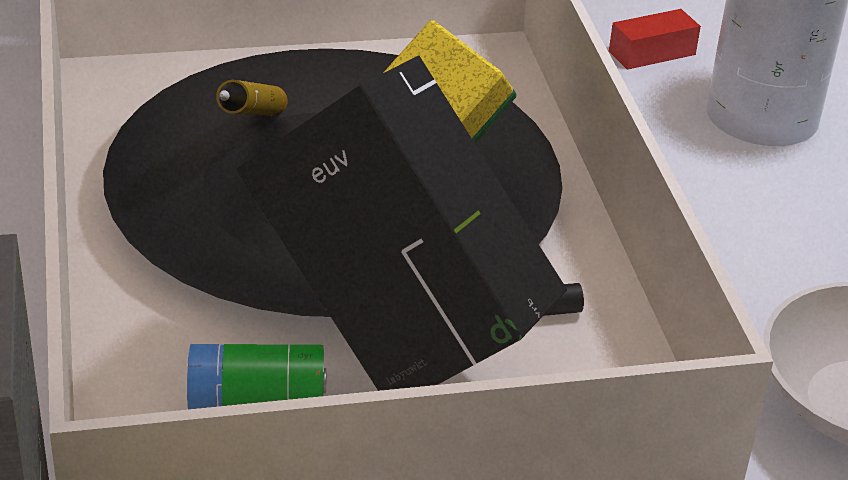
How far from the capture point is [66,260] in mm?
811

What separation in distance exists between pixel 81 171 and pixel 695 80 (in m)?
0.378

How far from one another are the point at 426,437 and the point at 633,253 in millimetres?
216

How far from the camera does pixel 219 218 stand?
2.821 feet

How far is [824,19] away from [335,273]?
347 mm

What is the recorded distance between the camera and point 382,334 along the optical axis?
2.365 feet

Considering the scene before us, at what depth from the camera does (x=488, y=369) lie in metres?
0.783

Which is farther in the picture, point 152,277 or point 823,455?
point 152,277

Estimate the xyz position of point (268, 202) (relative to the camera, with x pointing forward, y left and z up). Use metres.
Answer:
(0.723, 0.069, 0.017)

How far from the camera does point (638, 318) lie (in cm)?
81.9

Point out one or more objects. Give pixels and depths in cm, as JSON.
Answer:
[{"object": "battery", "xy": [253, 373], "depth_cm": 72.9}, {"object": "block", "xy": [654, 38], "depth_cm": 100.5}]

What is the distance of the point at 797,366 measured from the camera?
0.786 metres

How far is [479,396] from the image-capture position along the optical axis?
0.668 metres

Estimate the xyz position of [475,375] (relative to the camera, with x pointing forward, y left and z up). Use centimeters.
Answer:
(77.9, -2.5, -6.5)

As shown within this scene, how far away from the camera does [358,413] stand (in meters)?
0.661

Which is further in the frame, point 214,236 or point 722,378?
point 214,236

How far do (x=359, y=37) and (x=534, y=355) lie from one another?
0.991 ft

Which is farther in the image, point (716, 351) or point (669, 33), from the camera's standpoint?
point (669, 33)
